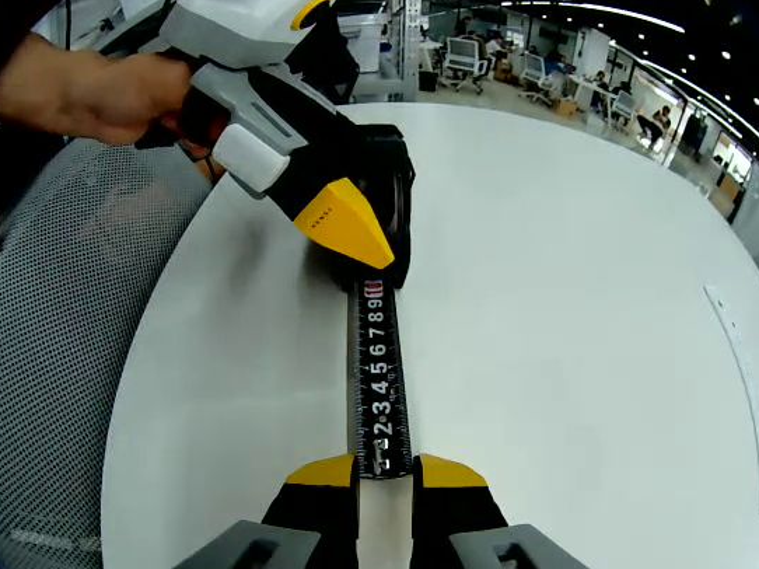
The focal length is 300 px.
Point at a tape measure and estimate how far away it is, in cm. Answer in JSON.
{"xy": [381, 446], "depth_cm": 10.9}
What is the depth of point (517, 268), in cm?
20.1
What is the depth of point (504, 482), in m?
0.120
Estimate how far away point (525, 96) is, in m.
3.241
